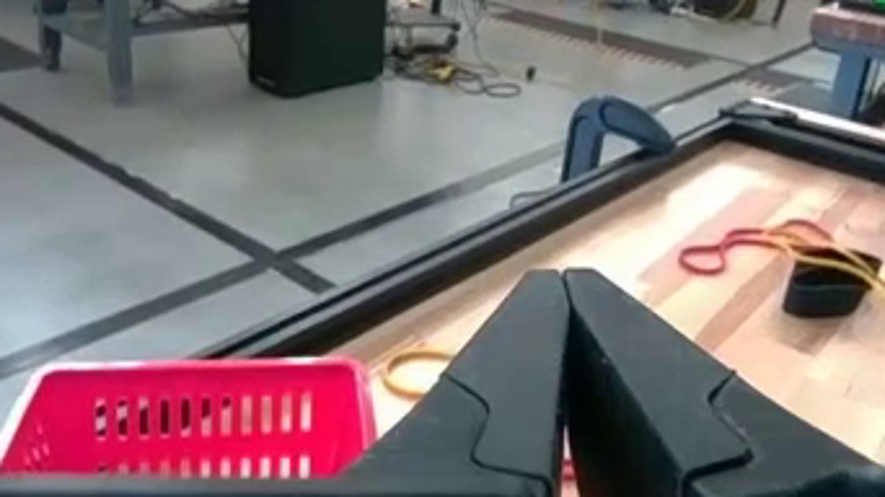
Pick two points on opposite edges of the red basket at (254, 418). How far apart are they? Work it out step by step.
Physical size ~ 11.1 cm
Edge pixels: (11, 421), (370, 418)
Apparent size = sqrt((370 - 11)**2 + (421 - 418)**2) = 359 px
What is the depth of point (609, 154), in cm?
75.8
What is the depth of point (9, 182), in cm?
258.4
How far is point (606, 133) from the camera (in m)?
0.764
